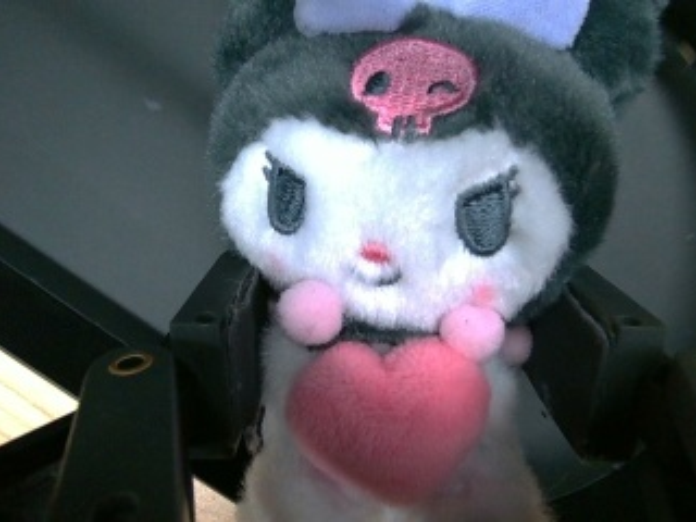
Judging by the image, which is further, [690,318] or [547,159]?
[690,318]

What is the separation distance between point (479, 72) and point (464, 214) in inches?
0.75

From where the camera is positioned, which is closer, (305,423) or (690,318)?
(305,423)

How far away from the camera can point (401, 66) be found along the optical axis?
0.064 meters

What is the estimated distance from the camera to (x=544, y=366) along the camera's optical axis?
84mm

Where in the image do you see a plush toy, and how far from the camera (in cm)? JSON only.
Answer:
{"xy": [388, 218], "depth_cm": 6.5}

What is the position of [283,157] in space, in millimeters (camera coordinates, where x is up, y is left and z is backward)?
(14, 9, -66)

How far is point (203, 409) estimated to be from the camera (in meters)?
0.071

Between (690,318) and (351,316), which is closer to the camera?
(351,316)

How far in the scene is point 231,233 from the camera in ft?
0.242

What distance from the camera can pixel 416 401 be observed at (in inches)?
2.47

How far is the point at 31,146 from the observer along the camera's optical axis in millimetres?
121

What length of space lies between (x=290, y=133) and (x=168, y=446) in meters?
0.042

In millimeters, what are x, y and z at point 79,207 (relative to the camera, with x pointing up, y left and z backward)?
(14, 69, -122)

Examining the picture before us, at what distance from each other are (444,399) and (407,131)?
0.036 metres

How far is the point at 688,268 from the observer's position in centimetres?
12.5

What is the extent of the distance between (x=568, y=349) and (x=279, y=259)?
0.160ft

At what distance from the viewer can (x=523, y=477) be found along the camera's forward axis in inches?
2.69

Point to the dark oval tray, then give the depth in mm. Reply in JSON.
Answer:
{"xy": [57, 131], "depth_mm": 121}
